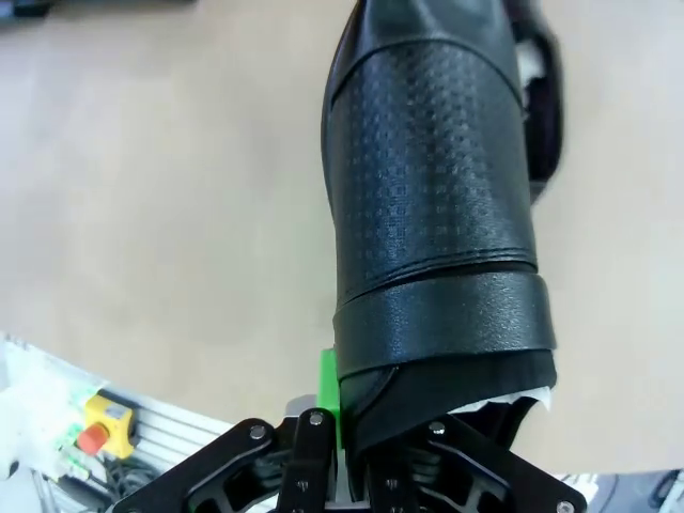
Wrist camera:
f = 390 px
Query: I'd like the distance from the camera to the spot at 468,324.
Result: 9.1 centimetres.
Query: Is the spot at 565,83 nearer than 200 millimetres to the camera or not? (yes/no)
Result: No.
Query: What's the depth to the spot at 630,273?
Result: 30.5 centimetres.
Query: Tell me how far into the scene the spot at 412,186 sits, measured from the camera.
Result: 10.6 centimetres.
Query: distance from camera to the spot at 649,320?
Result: 30.9 centimetres.
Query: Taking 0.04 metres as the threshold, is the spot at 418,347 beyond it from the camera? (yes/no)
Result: Yes.
